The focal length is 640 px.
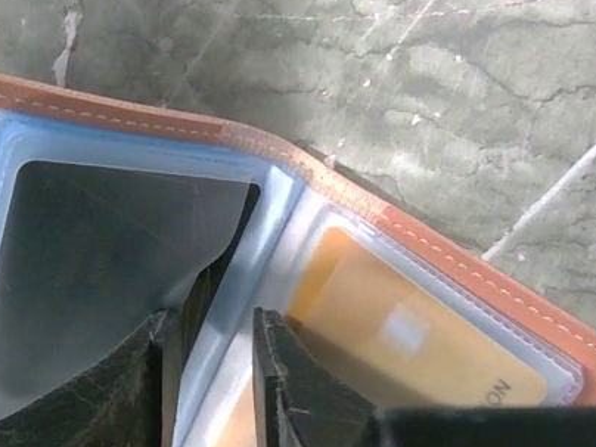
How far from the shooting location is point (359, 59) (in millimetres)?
135

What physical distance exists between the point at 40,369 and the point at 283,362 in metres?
0.060

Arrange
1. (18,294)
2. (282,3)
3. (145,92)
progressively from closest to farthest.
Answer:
(18,294) < (282,3) < (145,92)

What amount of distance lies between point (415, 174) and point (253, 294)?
0.159 feet

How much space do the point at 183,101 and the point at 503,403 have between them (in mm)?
98

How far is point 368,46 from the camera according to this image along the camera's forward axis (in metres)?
0.133

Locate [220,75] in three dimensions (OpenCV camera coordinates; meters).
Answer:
(-0.019, -0.034, 0.150)

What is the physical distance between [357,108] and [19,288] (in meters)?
0.077

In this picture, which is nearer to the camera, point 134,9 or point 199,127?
point 199,127

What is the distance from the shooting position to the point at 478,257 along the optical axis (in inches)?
5.12

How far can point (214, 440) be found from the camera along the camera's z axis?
0.553 ft

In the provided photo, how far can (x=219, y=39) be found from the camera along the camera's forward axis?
5.87 inches

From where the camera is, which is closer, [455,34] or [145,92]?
[455,34]

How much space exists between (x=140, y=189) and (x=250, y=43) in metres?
0.045

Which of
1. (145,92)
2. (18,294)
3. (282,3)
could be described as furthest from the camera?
(145,92)

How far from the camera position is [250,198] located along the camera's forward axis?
14.5 centimetres

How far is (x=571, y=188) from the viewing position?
0.120m

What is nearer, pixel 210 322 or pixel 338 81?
pixel 338 81

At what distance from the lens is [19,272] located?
117 millimetres

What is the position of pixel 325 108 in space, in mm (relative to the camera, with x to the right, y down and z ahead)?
(5, -25, 140)

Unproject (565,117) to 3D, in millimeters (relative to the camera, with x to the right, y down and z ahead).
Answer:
(47, -19, 119)

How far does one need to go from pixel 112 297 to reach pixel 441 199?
72mm

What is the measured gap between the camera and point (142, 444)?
10.3 cm
